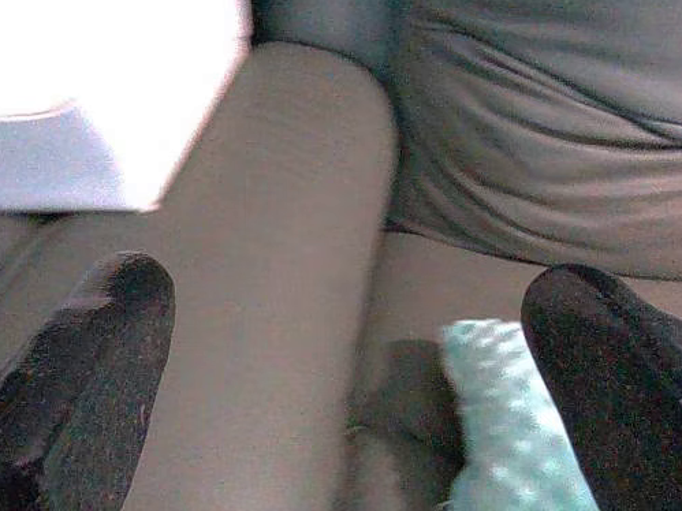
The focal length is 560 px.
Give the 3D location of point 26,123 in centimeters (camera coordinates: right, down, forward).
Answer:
(-17.2, -7.2, 29.0)

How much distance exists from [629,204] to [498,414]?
0.322 metres

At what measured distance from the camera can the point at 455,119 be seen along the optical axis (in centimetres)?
56.9

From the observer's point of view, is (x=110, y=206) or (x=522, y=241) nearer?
(x=110, y=206)

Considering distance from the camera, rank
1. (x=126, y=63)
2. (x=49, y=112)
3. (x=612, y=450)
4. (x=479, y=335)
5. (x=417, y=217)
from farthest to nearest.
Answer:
(x=417, y=217)
(x=479, y=335)
(x=126, y=63)
(x=49, y=112)
(x=612, y=450)

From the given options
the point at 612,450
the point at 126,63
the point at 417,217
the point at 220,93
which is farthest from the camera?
the point at 417,217

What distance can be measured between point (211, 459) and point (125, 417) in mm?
222

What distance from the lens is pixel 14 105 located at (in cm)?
23.5

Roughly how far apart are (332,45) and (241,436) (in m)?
0.466

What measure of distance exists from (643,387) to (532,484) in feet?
0.907

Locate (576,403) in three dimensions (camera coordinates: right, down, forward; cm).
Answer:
(3.7, 2.4, 9.0)

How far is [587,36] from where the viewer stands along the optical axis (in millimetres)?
506

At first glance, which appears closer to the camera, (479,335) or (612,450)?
(612,450)

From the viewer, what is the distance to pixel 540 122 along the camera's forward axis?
54.2 centimetres

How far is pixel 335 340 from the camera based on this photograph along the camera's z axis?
396 millimetres

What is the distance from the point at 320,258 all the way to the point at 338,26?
322 millimetres

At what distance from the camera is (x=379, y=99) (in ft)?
1.978

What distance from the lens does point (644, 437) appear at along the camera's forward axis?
0.072 m

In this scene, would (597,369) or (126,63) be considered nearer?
(597,369)

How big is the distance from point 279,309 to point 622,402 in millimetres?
293

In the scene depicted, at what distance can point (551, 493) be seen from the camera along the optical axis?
0.308 m

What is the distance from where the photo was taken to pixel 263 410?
311 mm

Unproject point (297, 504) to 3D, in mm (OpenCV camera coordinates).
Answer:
(-24, 136, 301)
